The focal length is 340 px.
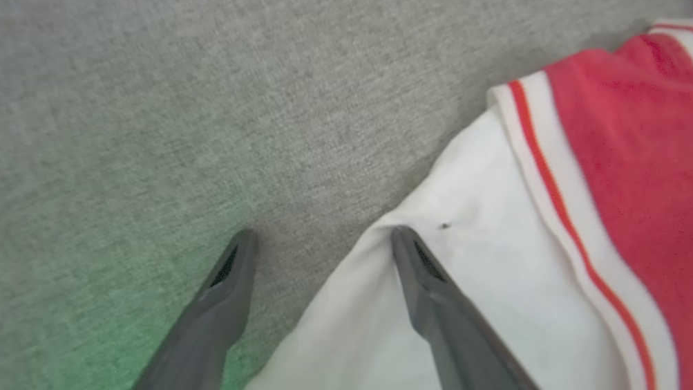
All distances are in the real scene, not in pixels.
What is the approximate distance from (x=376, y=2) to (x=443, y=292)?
0.089 metres

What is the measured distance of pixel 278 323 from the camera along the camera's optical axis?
0.102 m

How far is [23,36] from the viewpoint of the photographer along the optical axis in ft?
0.291

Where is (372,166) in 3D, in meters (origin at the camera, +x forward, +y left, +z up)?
(0.106, -0.008, 0.009)

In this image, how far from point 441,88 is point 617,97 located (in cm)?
6.0

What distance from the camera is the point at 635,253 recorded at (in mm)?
115

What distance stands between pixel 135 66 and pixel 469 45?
0.104m

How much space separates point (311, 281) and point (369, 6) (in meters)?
0.088

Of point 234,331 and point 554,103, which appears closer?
point 234,331

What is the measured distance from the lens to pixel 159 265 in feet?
0.314

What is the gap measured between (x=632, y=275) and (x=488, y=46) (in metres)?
0.088

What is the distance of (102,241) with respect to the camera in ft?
0.305

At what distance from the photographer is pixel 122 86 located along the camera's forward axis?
0.093 metres

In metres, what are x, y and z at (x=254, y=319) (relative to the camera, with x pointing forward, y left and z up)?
(0.101, 0.027, -0.037)

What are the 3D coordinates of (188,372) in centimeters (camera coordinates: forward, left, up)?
(6.2, 2.9, -3.3)

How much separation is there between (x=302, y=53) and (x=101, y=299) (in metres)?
0.093

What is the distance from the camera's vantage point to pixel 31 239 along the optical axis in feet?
0.294

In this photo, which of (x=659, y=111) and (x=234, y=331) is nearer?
(x=234, y=331)

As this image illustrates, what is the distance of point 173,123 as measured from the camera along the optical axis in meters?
0.096

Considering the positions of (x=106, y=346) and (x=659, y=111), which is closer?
(x=106, y=346)

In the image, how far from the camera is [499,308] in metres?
0.107
